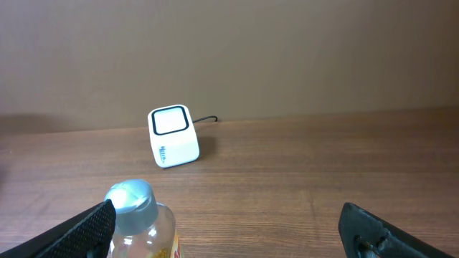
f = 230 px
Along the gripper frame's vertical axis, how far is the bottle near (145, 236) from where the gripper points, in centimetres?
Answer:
Down by 5.9 cm
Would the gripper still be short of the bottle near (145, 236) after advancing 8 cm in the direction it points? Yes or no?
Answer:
No
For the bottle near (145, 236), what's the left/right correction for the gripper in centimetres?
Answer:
Left by 5.4 cm
